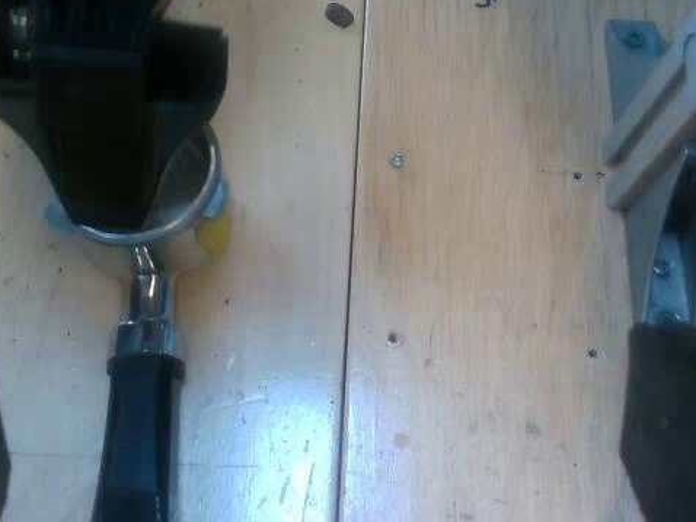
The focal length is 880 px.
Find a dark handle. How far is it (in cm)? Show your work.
Position in the image: (134, 478)
Edge pixels: (105, 436), (172, 442)
Apparent size = √((172 − 105)² + (442 − 436)²) = 67 px
Physical size ≈ 2.1 cm
Depth = focal length × physical size / apparent size = 880 × 2.1 / 67 = 27.6 cm
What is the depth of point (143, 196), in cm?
23.5
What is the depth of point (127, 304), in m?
0.322
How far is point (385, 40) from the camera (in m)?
0.369
